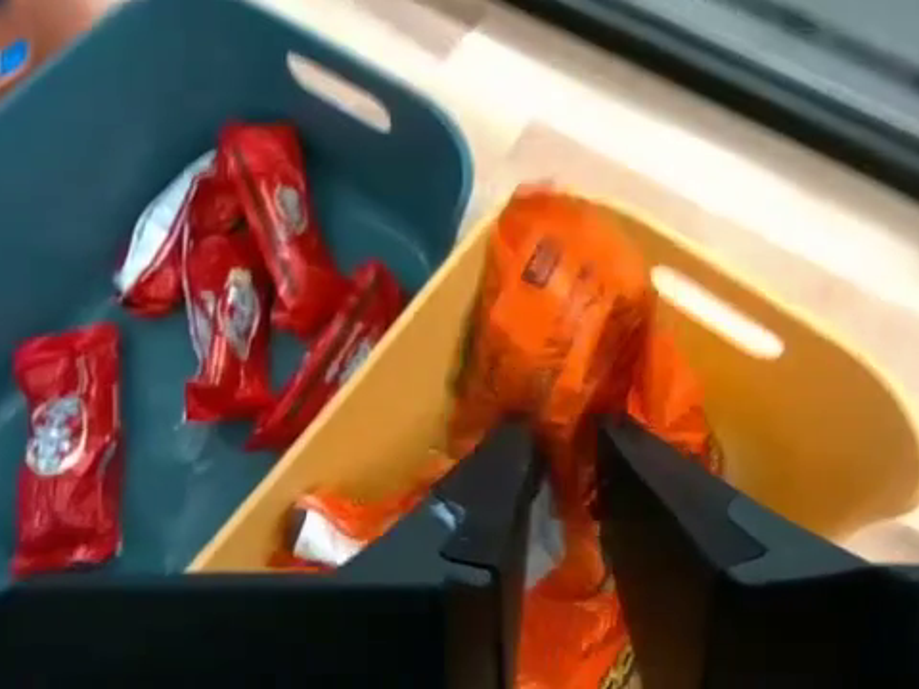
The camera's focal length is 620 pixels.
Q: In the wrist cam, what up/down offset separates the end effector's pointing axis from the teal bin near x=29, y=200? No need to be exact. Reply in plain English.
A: Moving 3 centimetres up aligns it.
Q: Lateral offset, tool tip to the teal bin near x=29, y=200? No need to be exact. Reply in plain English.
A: Close to 18 centimetres to the left.
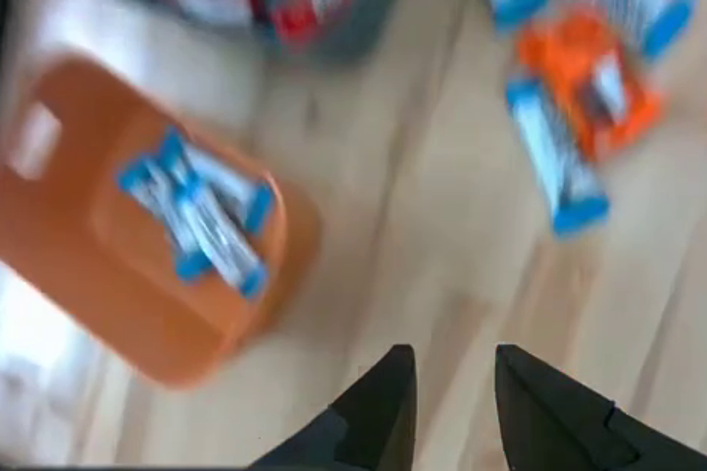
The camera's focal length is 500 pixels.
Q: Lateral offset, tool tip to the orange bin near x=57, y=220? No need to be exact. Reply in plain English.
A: Close to 27 centimetres to the left.
